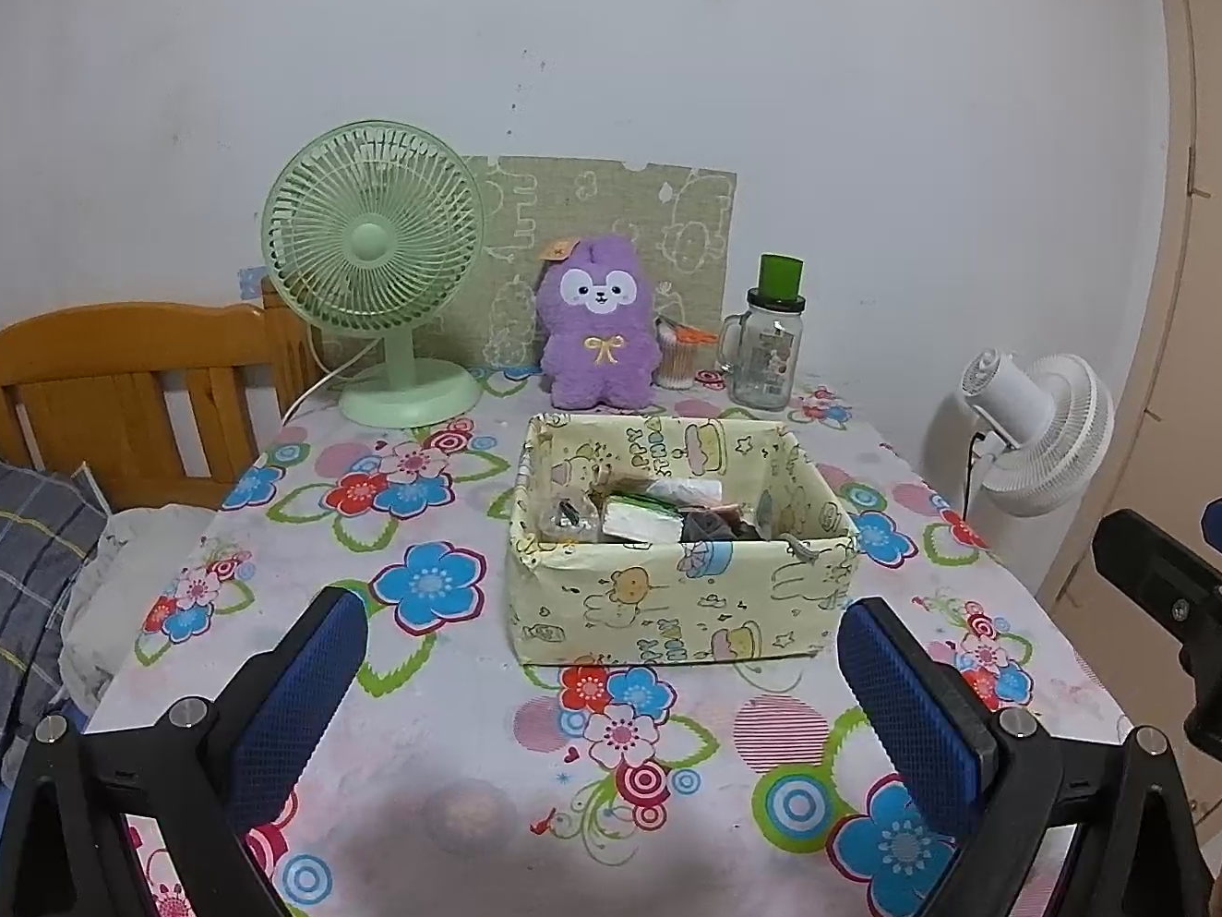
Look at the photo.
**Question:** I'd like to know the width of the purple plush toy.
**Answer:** About 13 centimetres.

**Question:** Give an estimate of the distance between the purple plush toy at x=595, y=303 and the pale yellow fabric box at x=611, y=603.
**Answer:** About 43 centimetres.

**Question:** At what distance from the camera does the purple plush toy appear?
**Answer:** About 65 centimetres.

